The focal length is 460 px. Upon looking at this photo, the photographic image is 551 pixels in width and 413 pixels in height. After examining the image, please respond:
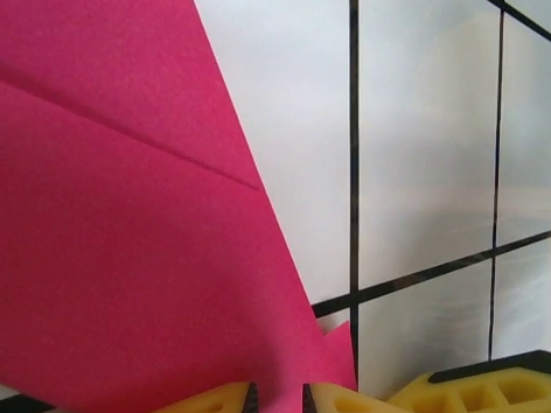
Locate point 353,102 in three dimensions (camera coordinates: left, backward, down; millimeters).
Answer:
(-20, -121, -27)

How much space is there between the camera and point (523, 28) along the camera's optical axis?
0.207 meters

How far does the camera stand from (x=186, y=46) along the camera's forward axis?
8.2 cm

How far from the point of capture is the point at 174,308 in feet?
0.266

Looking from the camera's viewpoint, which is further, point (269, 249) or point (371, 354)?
point (371, 354)

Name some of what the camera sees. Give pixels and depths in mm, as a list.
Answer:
- flat pink paper plane (76, 243): 69 mm

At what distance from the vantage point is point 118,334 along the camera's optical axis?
7.4cm

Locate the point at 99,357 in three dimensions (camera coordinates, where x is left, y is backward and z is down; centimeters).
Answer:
(2.8, -7.2, 2.4)

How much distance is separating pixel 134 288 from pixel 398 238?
0.289 feet

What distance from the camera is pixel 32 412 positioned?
0.221 feet

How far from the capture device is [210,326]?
8.6 centimetres

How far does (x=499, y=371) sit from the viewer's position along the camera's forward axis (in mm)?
132

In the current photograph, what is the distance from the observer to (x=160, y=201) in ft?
0.257

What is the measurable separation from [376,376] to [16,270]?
0.105 meters

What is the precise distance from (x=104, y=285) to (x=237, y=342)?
0.102ft

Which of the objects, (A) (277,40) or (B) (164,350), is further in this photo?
(A) (277,40)
